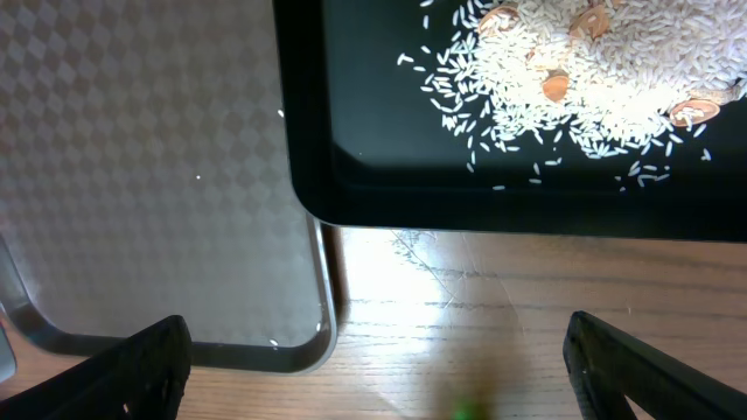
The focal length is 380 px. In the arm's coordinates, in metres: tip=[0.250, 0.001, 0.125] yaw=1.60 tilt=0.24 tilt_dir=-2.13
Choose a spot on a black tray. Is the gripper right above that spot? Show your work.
Black tray: pixel (379, 174)
Going straight down, the gripper lands at: (415, 209)
Gap right in the image ≈ -0.023 m
Gap up in the image ≈ 0.015 m
Image right, in the arm's axes = (cos(yaw), sin(yaw)) = (cos(1.60), sin(1.60)) = (-0.029, 1.000)
Image up, in the arm's axes = (-sin(yaw), cos(yaw)) = (-1.000, -0.029)
Move = gap right * image right + gap up * image up = -0.023 * (-0.029, 1.000) + 0.015 * (-1.000, -0.029) = (-0.014, -0.023) m
New position = tip + move = (0.250, 0.001) + (-0.014, -0.023) = (0.236, -0.022) m
Distance to move = sqrt((-0.014)^2 + (-0.023)^2) = 0.027 m
Lined up (within 0.02 m)? 0.027 >= 0.02, so no
